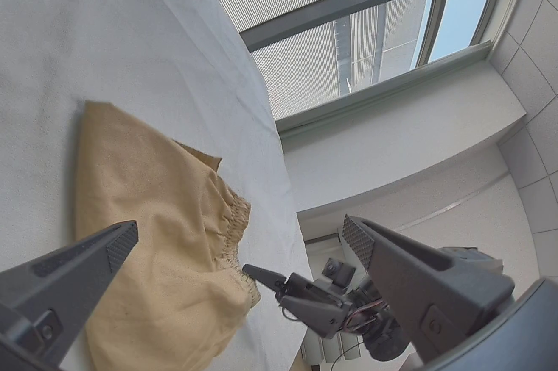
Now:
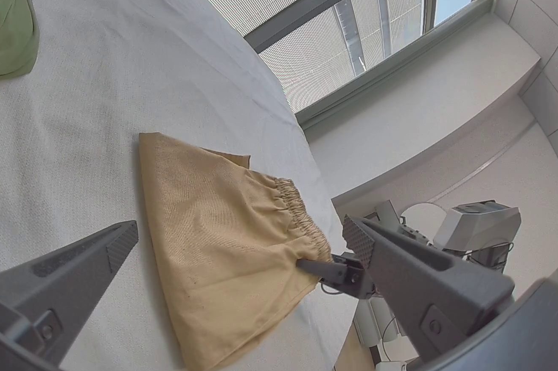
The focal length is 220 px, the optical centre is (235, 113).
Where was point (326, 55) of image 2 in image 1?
[315, 69]
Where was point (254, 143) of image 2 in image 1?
[228, 144]
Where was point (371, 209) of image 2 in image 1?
[332, 229]
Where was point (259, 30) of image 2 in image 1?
[254, 30]
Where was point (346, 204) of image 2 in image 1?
[309, 219]
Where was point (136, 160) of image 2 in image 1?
[77, 136]
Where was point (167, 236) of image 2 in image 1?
hidden
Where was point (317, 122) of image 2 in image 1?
[290, 135]
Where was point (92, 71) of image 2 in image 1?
[50, 15]
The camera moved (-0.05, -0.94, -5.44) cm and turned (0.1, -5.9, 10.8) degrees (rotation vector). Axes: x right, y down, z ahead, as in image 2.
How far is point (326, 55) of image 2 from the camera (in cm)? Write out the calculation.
Same point in image 1: (315, 69)
Lens distortion: small
Without the rotation = (315, 69) rotated by (-0.1, 5.9, -10.8) degrees = (331, 51)
Shift in x = 331 - 326 = 5 px, too small to triangulate
Depth by eye ≈ 167.6 cm
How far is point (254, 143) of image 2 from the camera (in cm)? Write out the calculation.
Same point in image 1: (228, 144)
Lens distortion: small
Without the rotation = (228, 144) rotated by (-0.1, 5.9, -10.8) degrees = (257, 143)
Shift in x = 257 - 254 = 3 px, too small to triangulate
Depth by eye ≈ 53.7 cm
